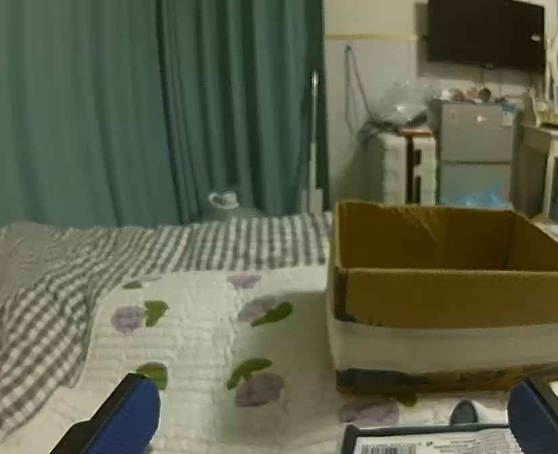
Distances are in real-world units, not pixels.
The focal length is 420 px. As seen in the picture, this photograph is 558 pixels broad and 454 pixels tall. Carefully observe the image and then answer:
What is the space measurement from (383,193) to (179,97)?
4.126 ft

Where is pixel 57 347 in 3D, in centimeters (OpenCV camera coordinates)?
(-25.4, 12.8, 41.0)

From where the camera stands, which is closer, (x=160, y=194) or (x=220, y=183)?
(x=160, y=194)

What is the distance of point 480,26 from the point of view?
1.920 m

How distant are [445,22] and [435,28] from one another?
68 millimetres

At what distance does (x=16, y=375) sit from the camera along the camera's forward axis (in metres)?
0.339

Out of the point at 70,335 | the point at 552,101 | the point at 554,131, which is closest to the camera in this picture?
the point at 70,335

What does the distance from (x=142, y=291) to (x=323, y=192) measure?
76.25 inches

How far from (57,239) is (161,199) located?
150.6 centimetres

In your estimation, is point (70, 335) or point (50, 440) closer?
point (50, 440)

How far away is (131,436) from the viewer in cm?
8.9

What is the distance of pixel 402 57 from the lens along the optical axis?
6.873 feet

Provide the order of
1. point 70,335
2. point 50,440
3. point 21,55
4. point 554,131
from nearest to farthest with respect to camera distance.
point 50,440 → point 70,335 → point 21,55 → point 554,131

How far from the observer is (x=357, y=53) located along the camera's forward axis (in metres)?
2.129

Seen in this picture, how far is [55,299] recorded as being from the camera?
0.485 metres

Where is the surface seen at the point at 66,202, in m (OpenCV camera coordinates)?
(-0.764, -0.097, 1.358)

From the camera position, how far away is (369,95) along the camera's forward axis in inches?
86.06

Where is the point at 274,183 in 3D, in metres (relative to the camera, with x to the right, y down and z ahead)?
(-0.028, -0.251, 2.439)

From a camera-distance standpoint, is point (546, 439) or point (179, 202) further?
point (179, 202)

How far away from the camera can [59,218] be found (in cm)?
132.4

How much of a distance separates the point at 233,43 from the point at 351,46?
0.655 meters

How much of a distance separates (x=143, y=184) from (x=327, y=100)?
107.3 cm

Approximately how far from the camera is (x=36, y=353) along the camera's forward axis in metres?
0.380
